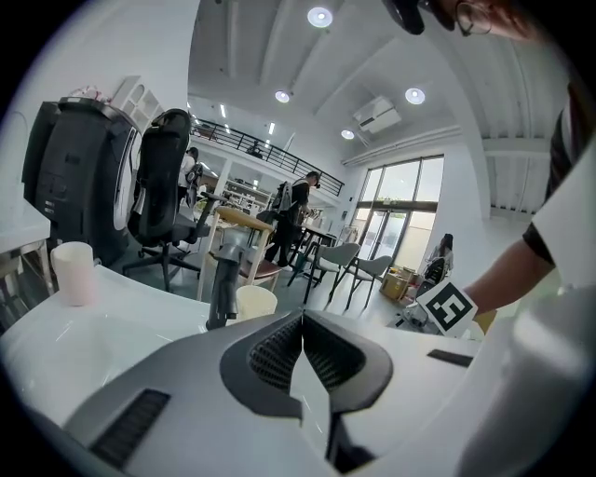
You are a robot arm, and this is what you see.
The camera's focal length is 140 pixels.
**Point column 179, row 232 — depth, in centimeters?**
about 72 cm

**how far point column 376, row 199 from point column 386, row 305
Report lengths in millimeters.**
about 4101 mm

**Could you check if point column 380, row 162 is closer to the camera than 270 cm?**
no

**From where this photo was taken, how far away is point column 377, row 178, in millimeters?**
about 5058 mm

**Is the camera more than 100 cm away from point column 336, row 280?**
yes

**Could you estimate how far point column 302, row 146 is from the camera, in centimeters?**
about 555 cm

